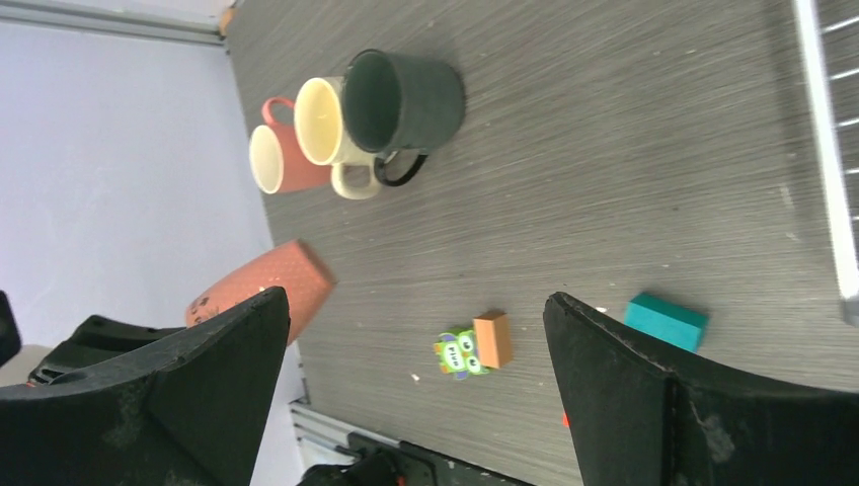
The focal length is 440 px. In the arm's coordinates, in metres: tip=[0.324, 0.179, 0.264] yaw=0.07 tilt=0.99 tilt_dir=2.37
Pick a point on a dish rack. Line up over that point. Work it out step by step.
Dish rack: at (818, 66)
Where the gripper would land: (663, 225)
Offset right in the picture ≈ 0.080 m
Offset up in the picture ≈ 0.090 m
Picture right, in the arm's axes = (cos(yaw), sin(yaw)) = (cos(0.07), sin(0.07)) = (0.998, 0.070)
Picture up, in the arm's axes = (-sin(yaw), cos(yaw)) = (-0.070, 0.998)
Move = offset right * picture right + offset up * picture up = 0.080 * (0.998, 0.070) + 0.090 * (-0.070, 0.998) = (0.074, 0.095) m
Target = tip + move = (0.324, 0.179) + (0.074, 0.095) = (0.398, 0.274) m
Length of the move = sqrt(0.074^2 + 0.095^2) = 0.120 m
Lined up already (within 0.02 m)? 0.120 >= 0.02, so no
